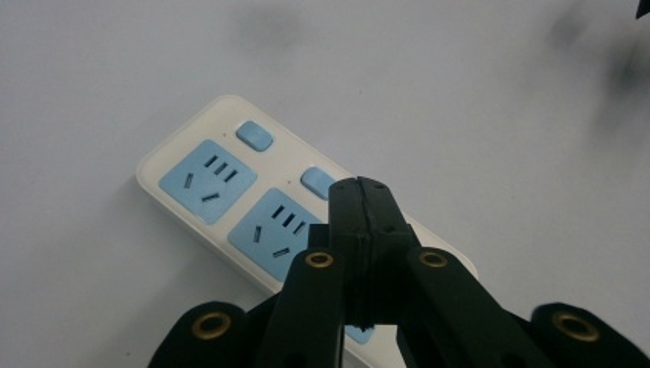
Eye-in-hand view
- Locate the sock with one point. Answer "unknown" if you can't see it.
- unknown
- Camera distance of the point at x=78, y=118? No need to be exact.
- 19cm
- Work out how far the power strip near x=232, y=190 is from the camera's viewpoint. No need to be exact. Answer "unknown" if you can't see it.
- 16cm
